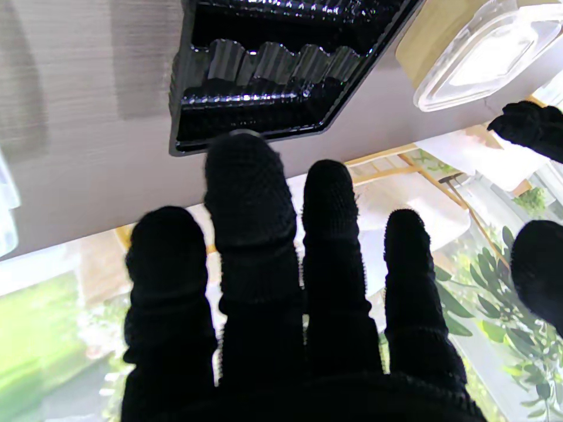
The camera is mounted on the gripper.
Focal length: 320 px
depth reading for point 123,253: 38.4cm
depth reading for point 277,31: 19.9cm
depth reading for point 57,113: 21.1cm
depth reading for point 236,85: 21.0cm
